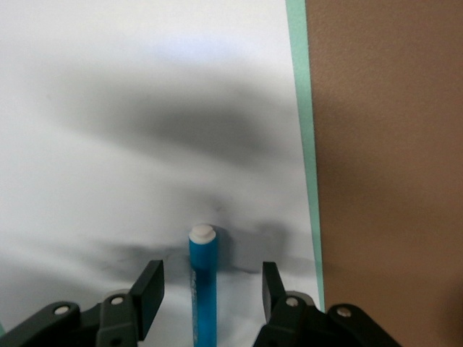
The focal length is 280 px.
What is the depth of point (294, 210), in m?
0.165
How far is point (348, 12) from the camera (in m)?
0.136
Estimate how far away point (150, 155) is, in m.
0.152
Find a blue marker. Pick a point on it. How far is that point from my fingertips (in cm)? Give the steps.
Where the fingertips would meet: pixel (214, 276), depth: about 16.4 cm
Blue marker: pixel (203, 283), depth: about 16.2 cm
Forward = object depth - fingertip depth = 16.2 - 16.4 = -0.2 cm
Right of the fingertips: about -0.6 cm
Down from the fingertips: about 0.3 cm
Distance = sqrt(forward^2 + right^2 + down^2) = sqrt((-0.2)^2 + (-0.6)^2 + 0.3^2) = 0.7 cm
